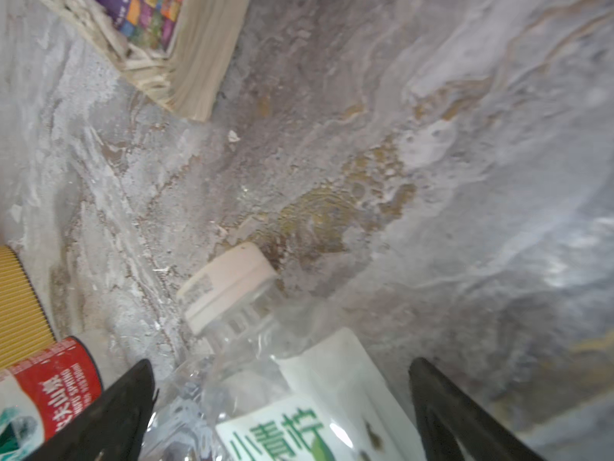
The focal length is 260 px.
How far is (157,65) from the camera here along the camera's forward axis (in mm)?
86

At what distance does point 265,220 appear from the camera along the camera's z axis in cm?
12.0

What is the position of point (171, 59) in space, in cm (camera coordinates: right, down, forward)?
(-4.9, -5.8, 8.8)

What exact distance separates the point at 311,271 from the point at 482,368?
68mm

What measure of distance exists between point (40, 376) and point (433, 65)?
27.4cm

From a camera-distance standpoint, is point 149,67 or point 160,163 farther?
point 160,163

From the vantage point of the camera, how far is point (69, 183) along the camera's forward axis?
19.1cm

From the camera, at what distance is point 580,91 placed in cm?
7.3

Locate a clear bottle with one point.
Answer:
(249,359)

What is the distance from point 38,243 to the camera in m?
0.24

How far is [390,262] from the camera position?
0.10 m

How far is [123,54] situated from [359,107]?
0.09m

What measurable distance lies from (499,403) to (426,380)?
3.0cm

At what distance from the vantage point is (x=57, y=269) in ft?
0.78

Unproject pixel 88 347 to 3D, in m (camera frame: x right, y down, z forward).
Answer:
(-0.172, 0.086, 0.187)

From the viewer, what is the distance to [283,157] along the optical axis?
11.0cm

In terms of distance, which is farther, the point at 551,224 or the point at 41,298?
the point at 41,298

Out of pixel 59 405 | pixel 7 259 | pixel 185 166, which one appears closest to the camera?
pixel 185 166
